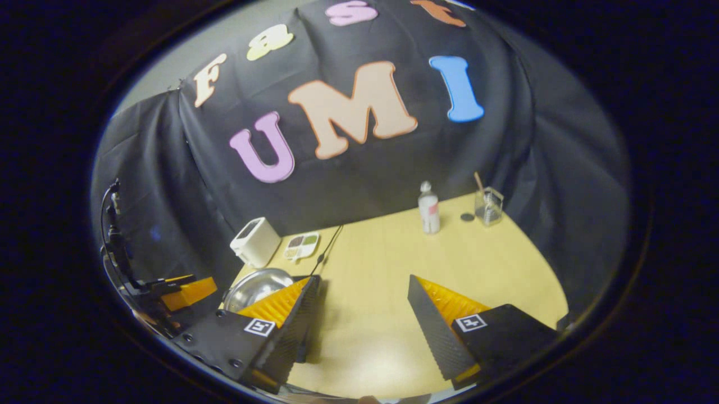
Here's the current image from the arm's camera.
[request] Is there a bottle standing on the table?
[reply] Yes, there is.
[request] What is the Euclidean distance between point (444, 310) and the pot at (253, 287)? Reply in plain English.
[reply] Straight line: 58.8 centimetres.
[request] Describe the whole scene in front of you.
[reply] A light wooden table stands in front of a black curtain decorated with large colourful letters. On the table are a clear bottle, a wire holder, a white toaster-like appliance, a white sectioned tray and a shiny metal bowl or pan. Your two black and orange gripper fingers reach in from the bottom, and another dark device with an orange part is at the left.
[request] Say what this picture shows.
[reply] A fisheye view shows your open gripper over a wooden table with a few household items, with colourful letters on a black curtain behind it.
[request] How far from the camera would you say the pot at (253, 287) is? Reply in plain English.
[reply] Estimated at 45.6 centimetres.
